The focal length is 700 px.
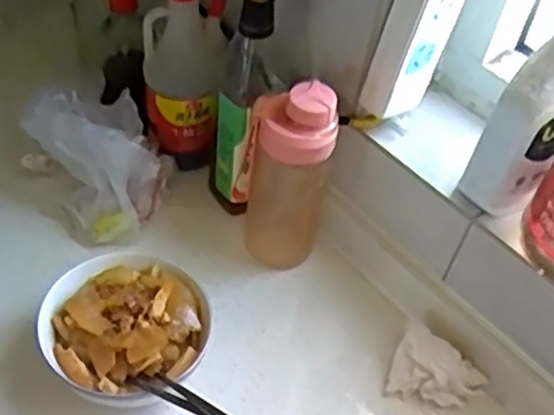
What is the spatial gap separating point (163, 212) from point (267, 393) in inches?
9.10

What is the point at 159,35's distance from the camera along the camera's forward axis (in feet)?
2.375

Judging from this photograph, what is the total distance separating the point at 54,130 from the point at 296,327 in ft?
1.009

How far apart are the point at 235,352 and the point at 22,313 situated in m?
0.217

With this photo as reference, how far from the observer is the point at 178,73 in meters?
0.740

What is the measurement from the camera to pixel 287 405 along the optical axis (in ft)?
2.074

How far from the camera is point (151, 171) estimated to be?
0.706 metres

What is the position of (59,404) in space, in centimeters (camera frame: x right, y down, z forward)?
(-19.7, 17.8, 59.9)

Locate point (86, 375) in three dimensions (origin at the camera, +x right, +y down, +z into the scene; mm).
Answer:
(-162, 143, 568)

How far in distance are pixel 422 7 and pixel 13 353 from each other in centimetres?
46.5

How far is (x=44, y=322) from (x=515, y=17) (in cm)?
48.9

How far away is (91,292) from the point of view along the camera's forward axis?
60.5 cm

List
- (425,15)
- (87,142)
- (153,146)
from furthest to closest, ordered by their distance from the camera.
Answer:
(153,146)
(87,142)
(425,15)

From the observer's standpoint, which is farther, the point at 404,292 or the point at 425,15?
the point at 404,292

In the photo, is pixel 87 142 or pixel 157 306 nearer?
pixel 157 306

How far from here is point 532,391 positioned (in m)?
0.658

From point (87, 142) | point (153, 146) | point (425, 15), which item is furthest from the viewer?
point (153, 146)

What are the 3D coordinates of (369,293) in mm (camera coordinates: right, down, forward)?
(92, 88, 718)

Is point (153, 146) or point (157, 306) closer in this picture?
point (157, 306)

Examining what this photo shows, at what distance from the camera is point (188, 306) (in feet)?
1.994

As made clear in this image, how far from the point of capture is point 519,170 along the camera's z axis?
59.2 centimetres

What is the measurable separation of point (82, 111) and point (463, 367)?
1.488 ft

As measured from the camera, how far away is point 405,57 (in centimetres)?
61.5
